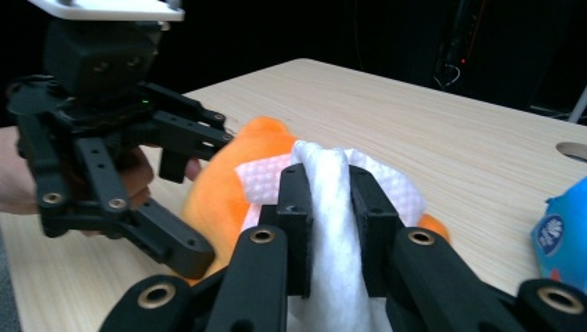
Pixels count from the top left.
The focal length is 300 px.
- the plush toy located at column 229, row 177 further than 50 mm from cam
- Yes.
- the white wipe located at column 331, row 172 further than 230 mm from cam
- No.
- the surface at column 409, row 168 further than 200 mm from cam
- Yes.
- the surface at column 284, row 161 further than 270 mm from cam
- No.
